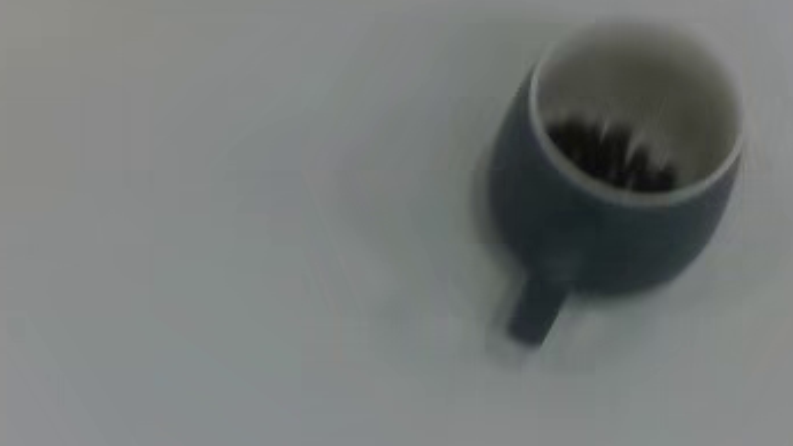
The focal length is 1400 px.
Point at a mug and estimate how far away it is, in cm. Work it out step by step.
Location: (614, 164)
Edges: (492, 220), (738, 100)
Span in pixels = √((738 − 492)² + (220 − 100)²) = 274 px
Actual span ≈ 9.8 cm
Distance from the camera = focal length × actual span / span in pixels = 1400 × 9.8 / 274 = 50.1 cm
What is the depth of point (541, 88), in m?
0.51
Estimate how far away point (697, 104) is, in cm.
51.5
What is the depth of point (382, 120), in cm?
53.9
